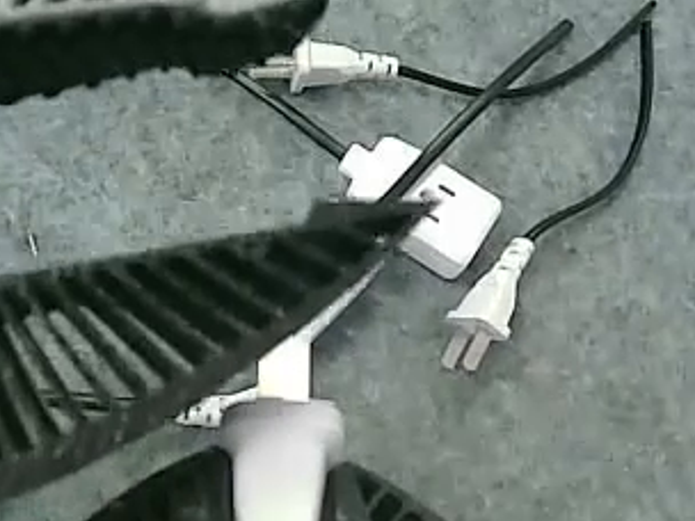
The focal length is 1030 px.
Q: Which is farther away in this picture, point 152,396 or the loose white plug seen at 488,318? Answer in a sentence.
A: The loose white plug seen at 488,318 is the more distant one.
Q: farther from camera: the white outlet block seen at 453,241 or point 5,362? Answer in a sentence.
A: It would be the white outlet block seen at 453,241.
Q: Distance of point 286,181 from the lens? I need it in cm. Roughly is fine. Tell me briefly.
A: Looks like 38 cm.
